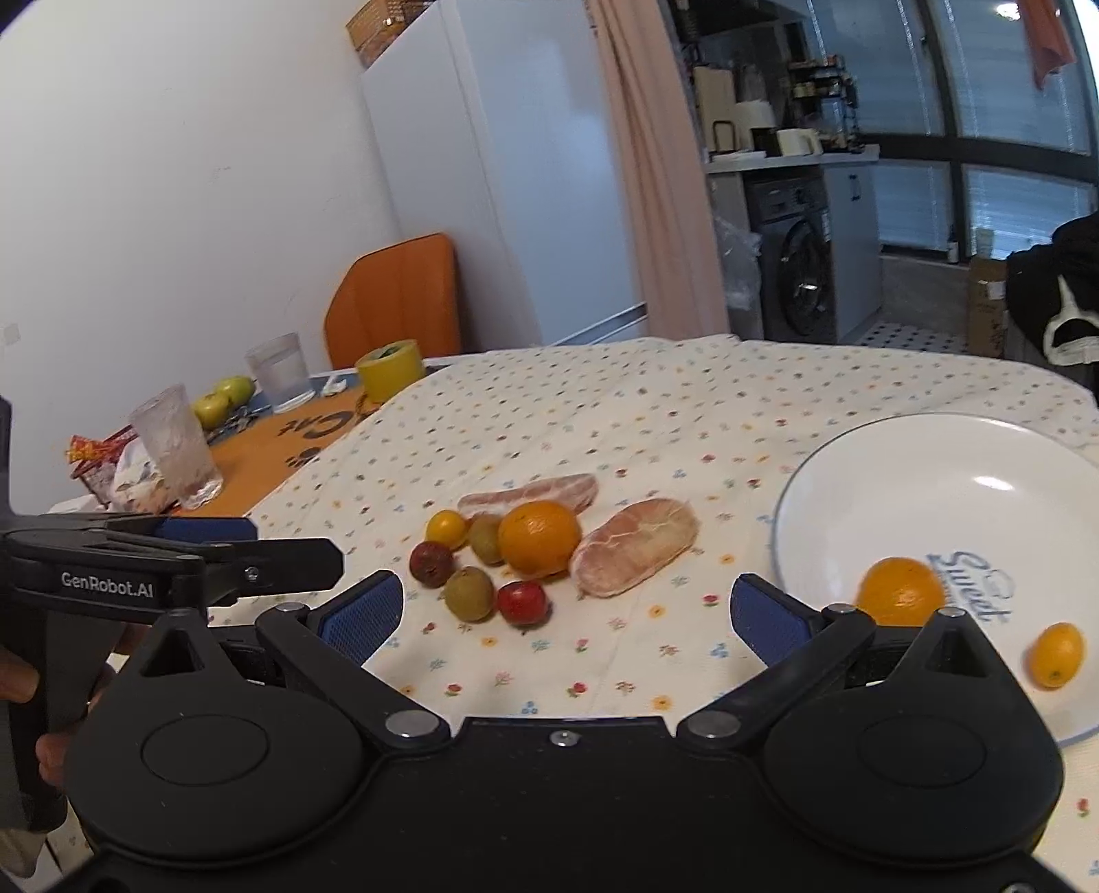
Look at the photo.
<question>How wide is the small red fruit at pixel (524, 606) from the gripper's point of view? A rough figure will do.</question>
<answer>1 in</answer>
